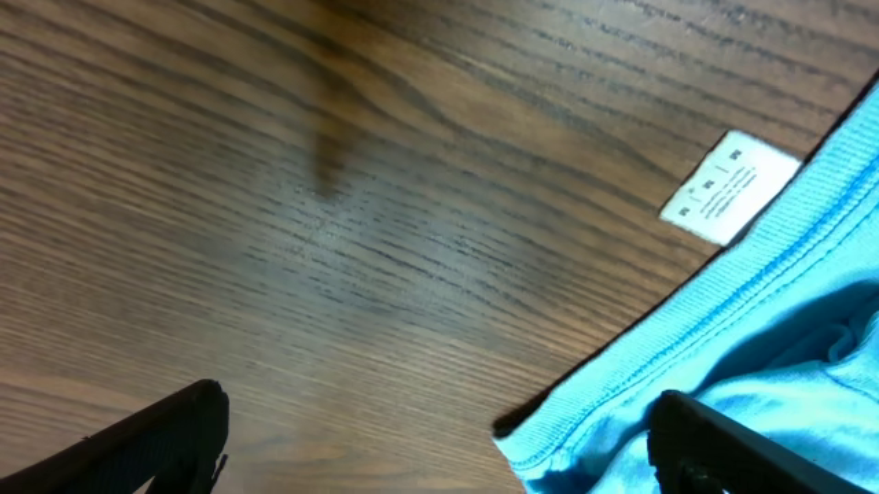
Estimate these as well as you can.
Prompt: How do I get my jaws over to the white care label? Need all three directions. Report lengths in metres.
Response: Right 0.07 metres / up 0.04 metres / forward 0.04 metres

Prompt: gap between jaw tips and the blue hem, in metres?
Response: 0.09 metres

